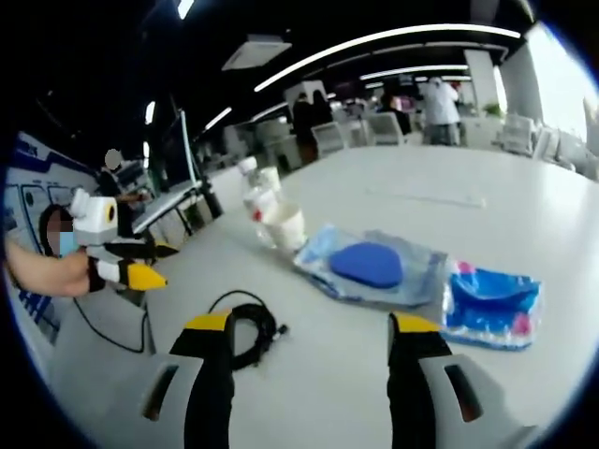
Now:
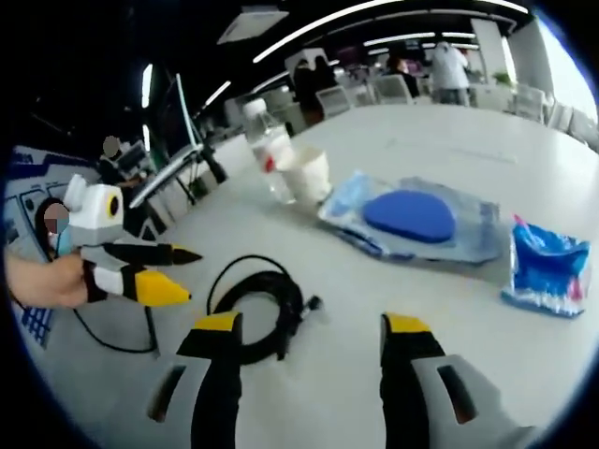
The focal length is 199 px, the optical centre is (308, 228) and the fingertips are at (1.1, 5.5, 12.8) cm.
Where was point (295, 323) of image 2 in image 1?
[268, 342]
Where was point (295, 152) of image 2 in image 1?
[279, 205]
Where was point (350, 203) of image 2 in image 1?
[320, 253]
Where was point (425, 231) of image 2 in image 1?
[376, 279]
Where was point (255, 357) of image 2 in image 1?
[238, 365]
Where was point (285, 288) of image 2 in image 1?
[263, 317]
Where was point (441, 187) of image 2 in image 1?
[398, 240]
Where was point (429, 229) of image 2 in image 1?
[379, 277]
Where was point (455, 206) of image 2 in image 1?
[407, 257]
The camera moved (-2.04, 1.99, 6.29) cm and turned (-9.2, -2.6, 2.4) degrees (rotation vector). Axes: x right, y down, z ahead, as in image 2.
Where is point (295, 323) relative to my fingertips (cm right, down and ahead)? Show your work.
In image 1: (268, 342)
Lens distortion: too large to triangulate
Depth ≈ 15.2 cm
Right of the camera ≈ -1.1 cm
Down from the camera ≈ 8.0 cm
Offset = (right, down, depth) − fingertips = (-1.1, 8.0, 15.2) − (1.1, 5.5, 12.8) = (-2.2, 2.5, 2.4) cm
Between the fingers? no
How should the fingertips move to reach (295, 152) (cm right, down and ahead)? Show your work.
In image 1: (279, 205)
Lens distortion: too large to triangulate
Depth ≈ 28.0 cm
Right of the camera ≈ -2.0 cm
Down from the camera ≈ -11.4 cm
Offset = (right, down, depth) − fingertips = (-2.0, -11.4, 28.0) − (1.1, 5.5, 12.8) = (-3.1, -16.9, 15.2) cm
Between the fingers? no
